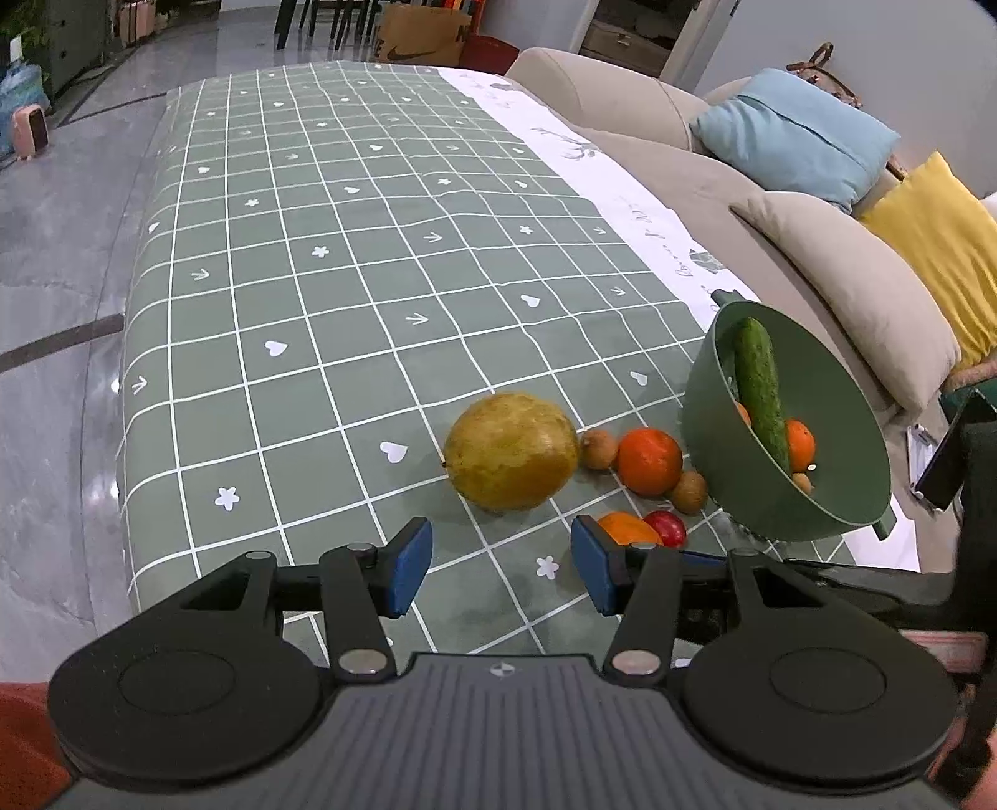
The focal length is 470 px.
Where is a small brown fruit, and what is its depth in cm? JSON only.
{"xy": [600, 445], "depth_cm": 27.7}
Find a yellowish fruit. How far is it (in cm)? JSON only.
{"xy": [510, 451], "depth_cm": 21.6}
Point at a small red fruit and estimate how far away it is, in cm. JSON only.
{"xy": [670, 527], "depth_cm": 25.3}
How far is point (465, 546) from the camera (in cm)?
23.8
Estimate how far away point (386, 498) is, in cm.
24.1
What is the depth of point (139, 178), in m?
0.954
